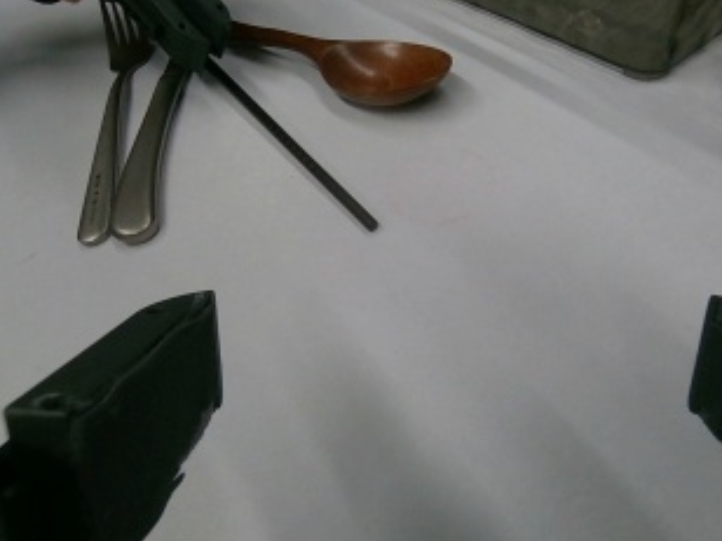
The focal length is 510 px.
what is distance of the point at (430, 277) to the camera
Report lengths in centimetres. Format: JSON -> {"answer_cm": 16.0}
what is distance of the point at (641, 492) to the camera
Report lengths in centimetres. Format: JSON -> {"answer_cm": 10.9}
what is distance of the point at (263, 176) to the camera
Report lengths in centimetres. Format: JSON -> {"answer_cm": 20.9}
what is distance of the point at (57, 66) to the camera
Report lengths in centimetres. Format: JSON -> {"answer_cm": 31.4}
what is distance of the point at (441, 221) to the camera
Report lengths in centimetres. Format: JSON -> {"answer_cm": 17.3}
what is distance of the point at (343, 333) to the camera
Report lengths in centimetres. Format: JSON -> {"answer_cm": 15.5}
